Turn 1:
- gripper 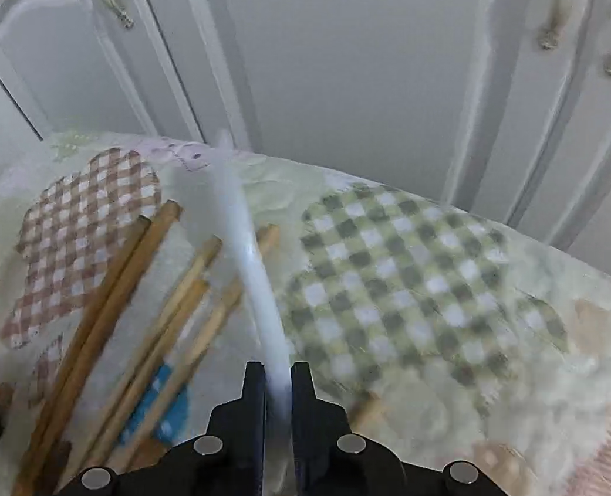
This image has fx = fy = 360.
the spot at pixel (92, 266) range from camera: 16.7 cm
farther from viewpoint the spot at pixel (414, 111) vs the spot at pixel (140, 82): the spot at pixel (140, 82)
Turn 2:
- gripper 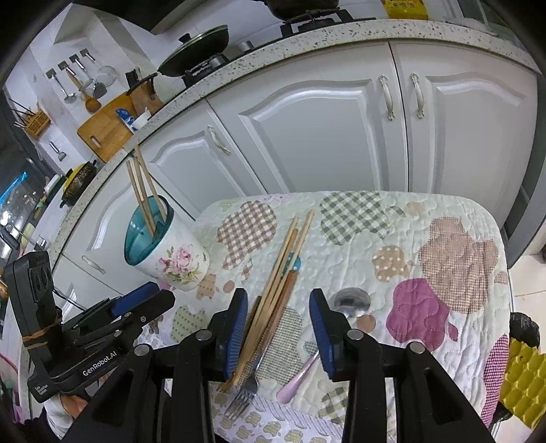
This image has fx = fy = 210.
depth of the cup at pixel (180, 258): 29.8 cm
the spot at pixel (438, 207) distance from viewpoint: 22.8 cm
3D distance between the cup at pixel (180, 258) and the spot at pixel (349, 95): 45.0 cm
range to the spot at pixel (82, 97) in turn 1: 48.2 cm
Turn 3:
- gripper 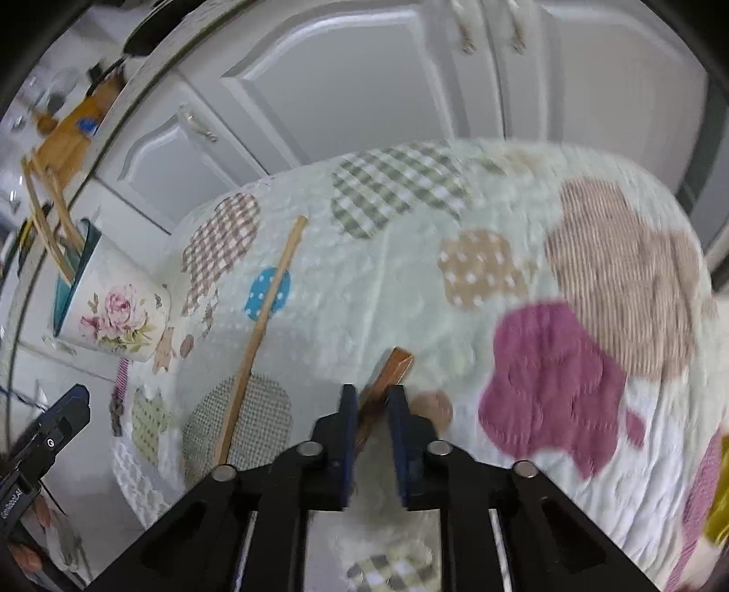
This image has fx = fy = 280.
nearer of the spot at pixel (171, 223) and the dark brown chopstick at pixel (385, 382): the dark brown chopstick at pixel (385, 382)
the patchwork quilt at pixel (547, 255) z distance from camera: 12.3 cm
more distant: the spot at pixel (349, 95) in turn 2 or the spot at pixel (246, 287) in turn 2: the spot at pixel (349, 95) in turn 2
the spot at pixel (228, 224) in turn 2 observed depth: 40.3 cm
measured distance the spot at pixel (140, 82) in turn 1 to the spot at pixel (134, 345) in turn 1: 43.2 cm
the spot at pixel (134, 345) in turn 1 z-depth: 14.0 cm
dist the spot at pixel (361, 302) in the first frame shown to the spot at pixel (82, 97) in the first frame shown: 58.8 cm
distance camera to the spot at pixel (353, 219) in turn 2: 28.2 cm
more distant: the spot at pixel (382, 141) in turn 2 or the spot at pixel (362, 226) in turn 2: the spot at pixel (382, 141) in turn 2
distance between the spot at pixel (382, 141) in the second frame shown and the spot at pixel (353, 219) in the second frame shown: 28.2 cm
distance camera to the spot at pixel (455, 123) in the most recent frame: 34.1 cm
